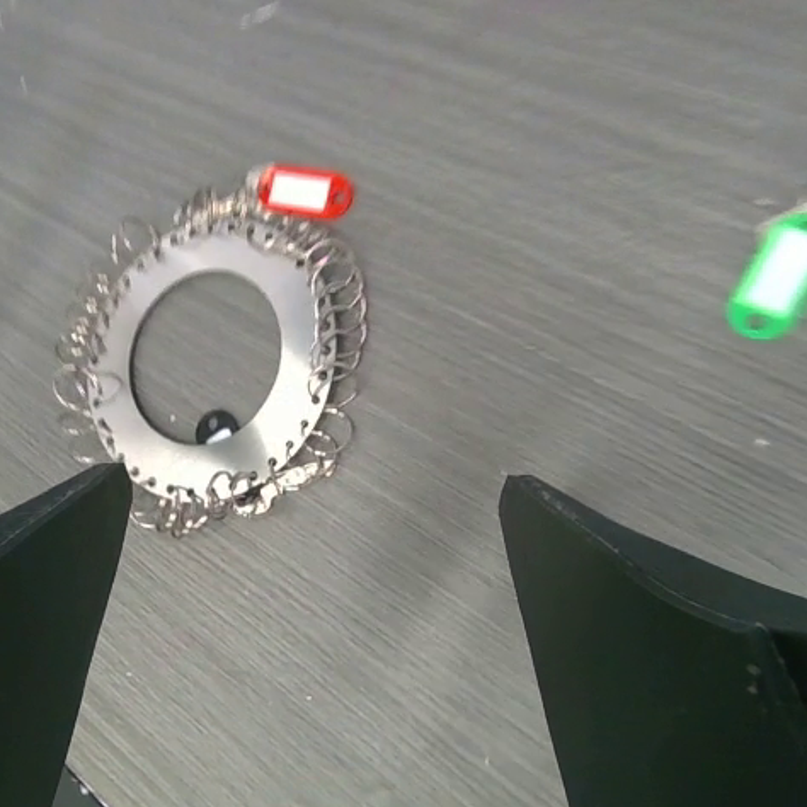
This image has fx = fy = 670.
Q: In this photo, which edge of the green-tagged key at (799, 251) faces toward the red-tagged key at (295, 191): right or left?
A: left
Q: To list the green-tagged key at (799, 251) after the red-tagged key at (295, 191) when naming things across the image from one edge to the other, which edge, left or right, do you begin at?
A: left
